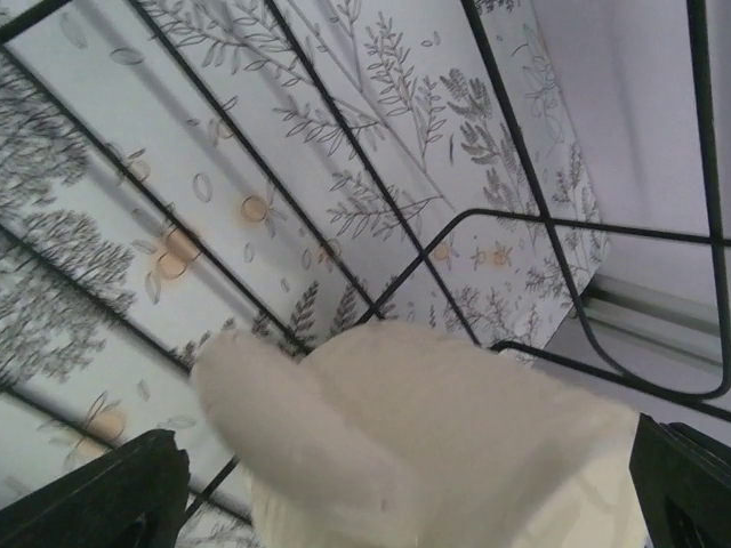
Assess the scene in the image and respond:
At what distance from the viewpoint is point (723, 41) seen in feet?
0.55

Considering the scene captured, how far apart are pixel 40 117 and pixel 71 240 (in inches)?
1.22

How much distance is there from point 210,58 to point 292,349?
0.10 meters

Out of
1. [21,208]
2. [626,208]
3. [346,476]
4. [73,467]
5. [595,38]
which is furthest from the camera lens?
[626,208]

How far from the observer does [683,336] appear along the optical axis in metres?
0.29

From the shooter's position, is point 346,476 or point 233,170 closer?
point 346,476

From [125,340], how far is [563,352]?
0.27 meters

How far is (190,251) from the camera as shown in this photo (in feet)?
0.51

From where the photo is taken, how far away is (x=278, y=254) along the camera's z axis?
171mm

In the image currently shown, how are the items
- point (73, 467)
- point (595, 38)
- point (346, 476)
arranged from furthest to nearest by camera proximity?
point (595, 38) > point (73, 467) > point (346, 476)

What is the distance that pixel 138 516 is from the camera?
85 mm

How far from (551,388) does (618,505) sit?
3.0cm

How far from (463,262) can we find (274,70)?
11.8cm

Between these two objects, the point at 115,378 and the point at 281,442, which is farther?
the point at 115,378

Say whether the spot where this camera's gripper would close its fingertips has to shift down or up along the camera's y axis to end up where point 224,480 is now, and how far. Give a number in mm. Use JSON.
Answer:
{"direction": "down", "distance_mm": 40}

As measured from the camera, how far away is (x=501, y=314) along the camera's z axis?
254 millimetres

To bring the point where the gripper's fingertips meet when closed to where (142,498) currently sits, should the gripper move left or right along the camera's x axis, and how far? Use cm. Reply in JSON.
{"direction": "left", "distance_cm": 4.8}

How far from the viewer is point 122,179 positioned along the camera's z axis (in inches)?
5.48

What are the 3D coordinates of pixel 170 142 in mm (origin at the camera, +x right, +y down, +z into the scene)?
(-55, -37, 144)

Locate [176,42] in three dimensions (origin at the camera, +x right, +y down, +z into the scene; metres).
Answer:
(-0.051, -0.063, 0.138)

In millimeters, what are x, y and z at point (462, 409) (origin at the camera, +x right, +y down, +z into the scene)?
(23, 32, 113)

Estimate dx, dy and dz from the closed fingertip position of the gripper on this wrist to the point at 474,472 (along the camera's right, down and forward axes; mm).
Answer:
(12, 5, 3)

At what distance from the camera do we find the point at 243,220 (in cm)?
16.1

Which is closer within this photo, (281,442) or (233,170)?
(281,442)

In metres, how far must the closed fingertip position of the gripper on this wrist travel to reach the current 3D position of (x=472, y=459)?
0.01

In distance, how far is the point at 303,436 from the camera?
85mm

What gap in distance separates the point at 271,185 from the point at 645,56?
6.37 inches
